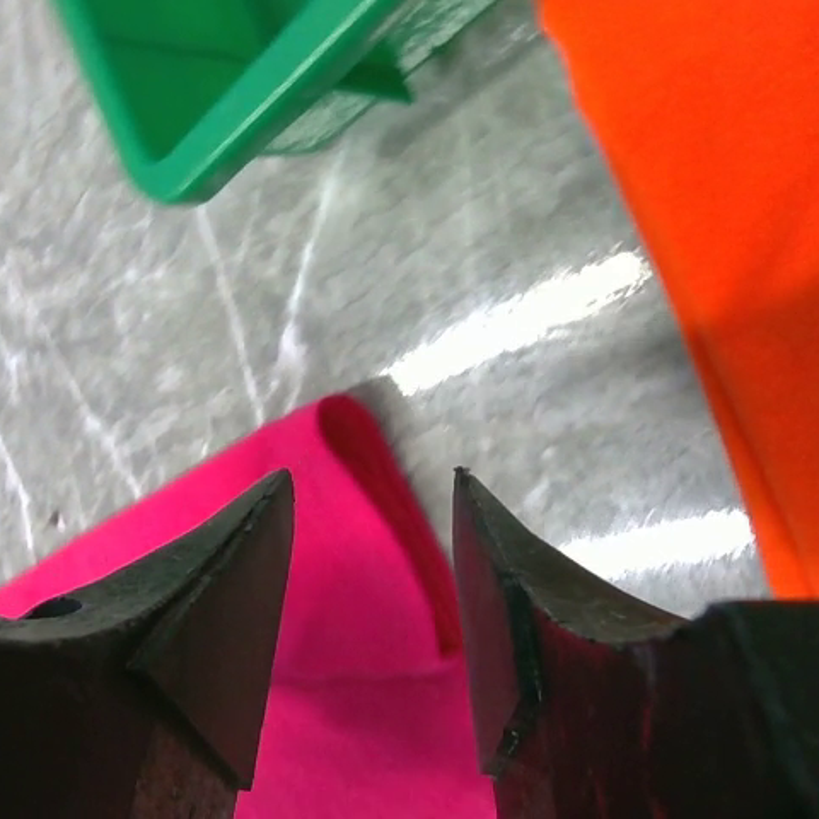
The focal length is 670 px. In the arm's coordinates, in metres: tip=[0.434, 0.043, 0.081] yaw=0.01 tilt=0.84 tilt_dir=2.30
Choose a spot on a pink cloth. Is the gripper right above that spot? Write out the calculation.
Pink cloth: at (367, 729)
Where the gripper would land: (512, 416)
Error right in the picture ≈ -0.057 m
Error up in the picture ≈ -0.144 m
Picture right, in the arm's axes = (cos(yaw), sin(yaw)) = (cos(0.01), sin(0.01)) = (1.000, 0.010)
Picture up, in the arm's axes = (-sin(yaw), cos(yaw)) = (-0.010, 1.000)
Move = error right × picture right + error up × picture up = -0.057 × (1.000, 0.010) + (-0.144) × (-0.010, 1.000) = (-0.056, -0.145) m
New position = tip + move = (0.434, 0.043) + (-0.056, -0.145) = (0.378, -0.102) m
Length of the move = √((-0.056)² + (-0.145)²) = 0.155 m
Lined up (within 0.02 m)? 0.155 ≥ 0.02, so no
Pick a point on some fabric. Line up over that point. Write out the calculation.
Fabric: at (761, 127)
Where the gripper would land: (512, 416)
Error right in the picture ≈ 0.064 m
Error up in the picture ≈ 0.073 m
Picture right, in the arm's axes = (cos(yaw), sin(yaw)) = (cos(0.01), sin(0.01)) = (1.000, 0.010)
Picture up, in the arm's axes = (-sin(yaw), cos(yaw)) = (-0.010, 1.000)
Move = error right × picture right + error up × picture up = 0.064 × (1.000, 0.010) + 0.073 × (-0.010, 1.000) = (0.063, 0.074) m
New position = tip + move = (0.434, 0.043) + (0.063, 0.074) = (0.497, 0.117) m
Length of the move = √(0.063² + 0.074²) = 0.097 m
Lined up already (within 0.02 m)? 0.097 ≥ 0.02, so no
